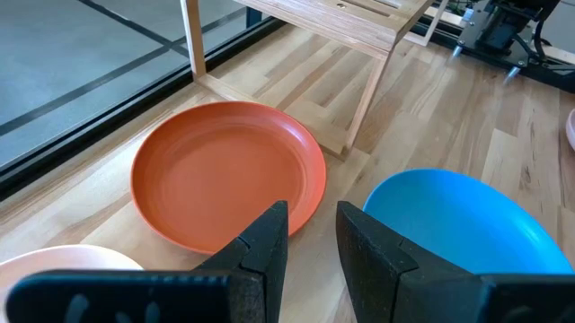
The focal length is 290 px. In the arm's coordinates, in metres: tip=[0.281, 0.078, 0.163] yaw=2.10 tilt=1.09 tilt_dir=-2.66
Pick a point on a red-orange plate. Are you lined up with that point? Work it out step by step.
Red-orange plate: pixel (230, 158)
Where the gripper would land, going straight down: below the picture
Error right in the picture ≈ -0.064 m
Error up in the picture ≈ 0.174 m
Picture right, in the arm's axes = (cos(yaw), sin(yaw)) = (cos(2.10), sin(2.10)) = (-0.505, 0.863)
Picture up, in the arm's axes = (-sin(yaw), cos(yaw)) = (-0.863, -0.505)
Move = error right × picture right + error up × picture up = -0.064 × (-0.505, 0.863) + 0.174 × (-0.863, -0.505) = (-0.118, -0.143) m
Target = tip + move = (0.281, 0.078) + (-0.118, -0.143) = (0.163, -0.065) m
Distance to move = √((-0.118)² + (-0.143)²) = 0.185 m
Lined up (within 0.02 m)? 0.185 ≥ 0.02, so no
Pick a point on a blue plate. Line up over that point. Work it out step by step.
Blue plate: pixel (442, 209)
Where the gripper would land, going straight down: below the picture
Error right in the picture ≈ 0.177 m
Error up in the picture ≈ 0.121 m
Picture right, in the arm's axes = (cos(yaw), sin(yaw)) = (cos(2.10), sin(2.10)) = (-0.505, 0.863)
Picture up, in the arm's axes = (-sin(yaw), cos(yaw)) = (-0.863, -0.505)
Move = error right × picture right + error up × picture up = 0.177 × (-0.505, 0.863) + 0.121 × (-0.863, -0.505) = (-0.194, 0.092) m
Target = tip + move = (0.281, 0.078) + (-0.194, 0.092) = (0.087, 0.170) m
Distance to move = √((-0.194)² + 0.092²) = 0.215 m
Lined up before the move (within 0.02 m)? 0.215 ≥ 0.02, so no
